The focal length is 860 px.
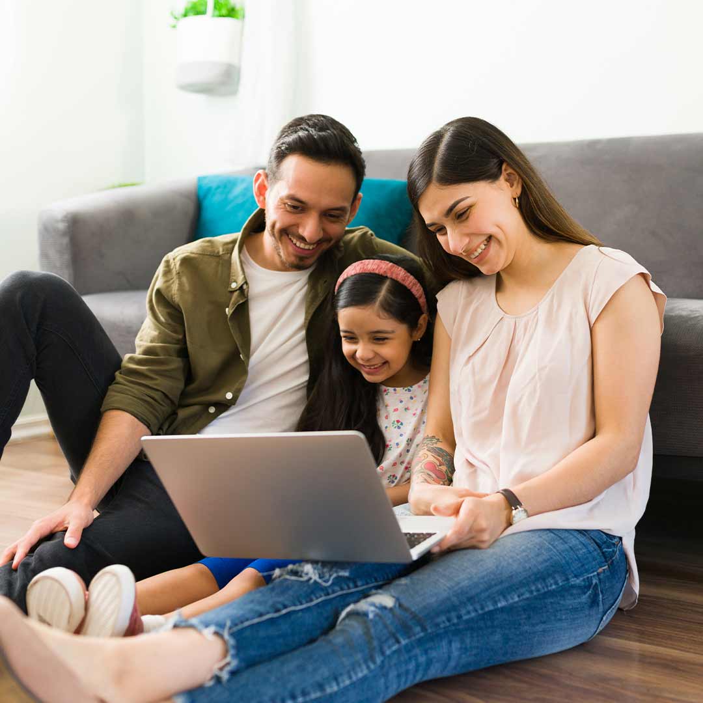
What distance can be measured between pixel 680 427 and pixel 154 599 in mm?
920

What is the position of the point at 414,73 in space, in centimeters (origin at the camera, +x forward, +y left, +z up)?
(260, -19, 84)

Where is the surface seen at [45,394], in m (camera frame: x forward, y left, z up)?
(1.42, 0.51, -0.07)

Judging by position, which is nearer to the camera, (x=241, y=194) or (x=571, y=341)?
(x=571, y=341)

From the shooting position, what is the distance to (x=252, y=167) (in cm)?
265

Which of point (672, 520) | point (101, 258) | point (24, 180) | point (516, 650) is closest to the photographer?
point (516, 650)

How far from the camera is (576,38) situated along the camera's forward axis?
226 centimetres

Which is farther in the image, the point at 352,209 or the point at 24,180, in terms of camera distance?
the point at 24,180

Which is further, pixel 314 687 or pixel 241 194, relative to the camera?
pixel 241 194

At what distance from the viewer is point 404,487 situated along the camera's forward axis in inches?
56.1

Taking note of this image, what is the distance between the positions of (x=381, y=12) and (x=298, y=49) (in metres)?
0.33

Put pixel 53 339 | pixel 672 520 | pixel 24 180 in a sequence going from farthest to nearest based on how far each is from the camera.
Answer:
pixel 24 180
pixel 672 520
pixel 53 339

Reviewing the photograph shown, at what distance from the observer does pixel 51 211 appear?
2.26 m

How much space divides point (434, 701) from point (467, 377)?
485 millimetres

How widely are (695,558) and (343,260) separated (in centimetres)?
88

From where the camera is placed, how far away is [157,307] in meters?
1.57

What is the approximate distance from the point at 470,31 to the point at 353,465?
186 cm

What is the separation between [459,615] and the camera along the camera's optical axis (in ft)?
3.29

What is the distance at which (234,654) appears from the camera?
894mm

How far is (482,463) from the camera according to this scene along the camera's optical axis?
1265 millimetres

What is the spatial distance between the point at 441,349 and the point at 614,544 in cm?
41

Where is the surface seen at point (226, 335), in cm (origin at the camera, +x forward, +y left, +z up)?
(156, 23, 3)

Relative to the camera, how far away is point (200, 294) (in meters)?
1.56
